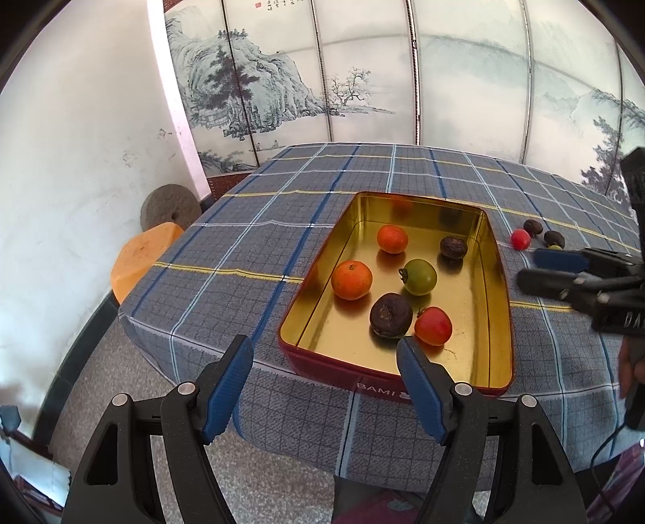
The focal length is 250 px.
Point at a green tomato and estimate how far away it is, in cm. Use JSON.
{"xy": [420, 276], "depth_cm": 22.5}
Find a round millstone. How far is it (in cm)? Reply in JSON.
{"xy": [169, 208], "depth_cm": 134.7}
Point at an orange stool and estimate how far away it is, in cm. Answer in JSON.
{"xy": [141, 258], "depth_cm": 67.0}
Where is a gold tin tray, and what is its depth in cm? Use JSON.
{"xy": [498, 282], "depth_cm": 19.4}
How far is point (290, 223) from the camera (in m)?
0.37
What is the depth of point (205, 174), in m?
1.58
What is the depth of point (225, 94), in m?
1.10
